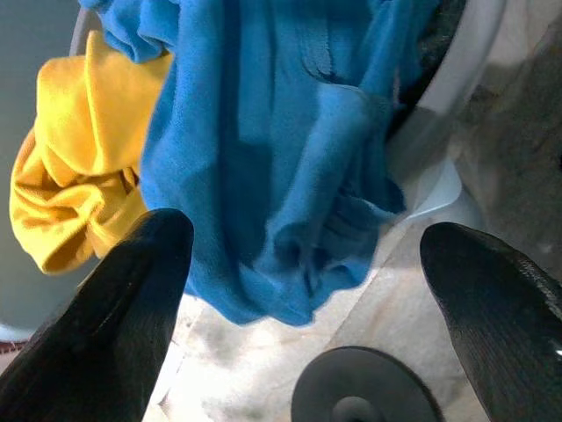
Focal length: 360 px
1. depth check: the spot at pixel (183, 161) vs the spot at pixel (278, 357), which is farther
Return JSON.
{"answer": "spot at pixel (278, 357)"}
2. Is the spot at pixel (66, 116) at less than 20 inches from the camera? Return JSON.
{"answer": true}
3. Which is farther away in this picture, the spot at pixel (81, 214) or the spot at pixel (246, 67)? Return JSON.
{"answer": "spot at pixel (81, 214)"}
